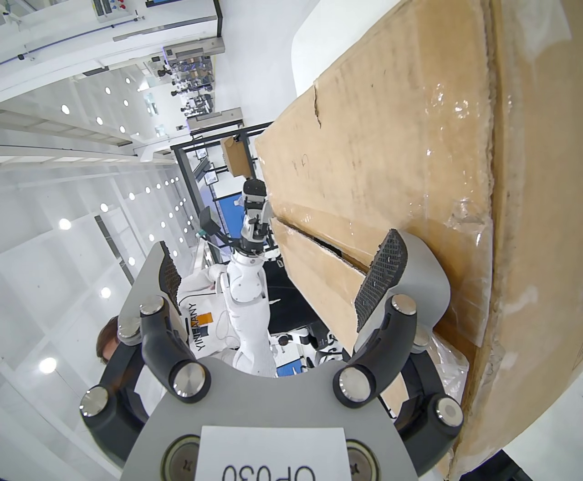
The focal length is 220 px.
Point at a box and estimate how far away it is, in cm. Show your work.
Location: (233, 150)
Endpoints: (229, 136), (240, 174)
Span in pixels = √((240 − 229)² + (174 − 136)²) = 40 px
Real span ≈ 22.1 cm
Distance from the camera = focal length × real span ÷ span in pixels = 220 × 22.1 ÷ 40 = 121.5 cm
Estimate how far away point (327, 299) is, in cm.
21.5
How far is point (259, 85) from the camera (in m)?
2.765
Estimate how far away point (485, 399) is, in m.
0.080
